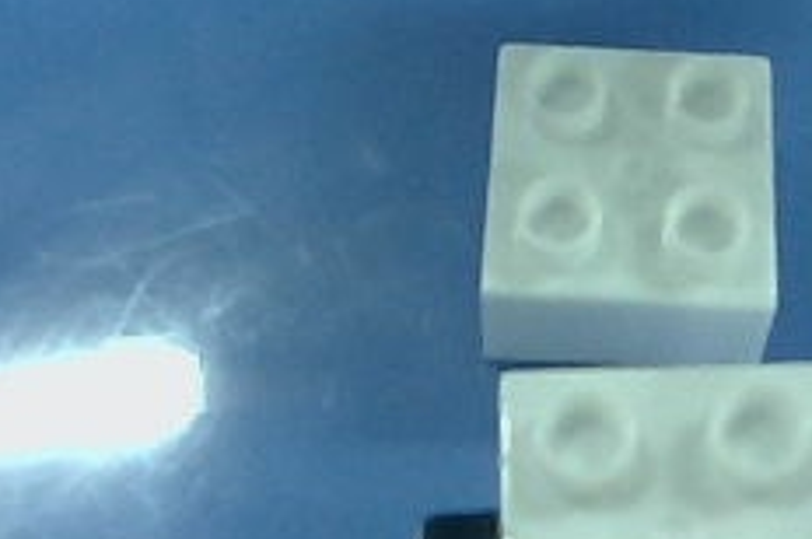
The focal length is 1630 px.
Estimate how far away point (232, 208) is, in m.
0.204
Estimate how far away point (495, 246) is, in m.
0.179
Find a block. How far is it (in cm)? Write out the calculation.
Position in the image: (628, 204)
Edge pixels: (488, 204), (771, 204)
Size in the image = 771 - 488 = 283 px
Real size ≈ 3.2 cm
Distance from the camera = focal length * real size / size in the image = 1630 * 3.2 / 283 = 18.4 cm
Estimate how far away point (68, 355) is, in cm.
19.3
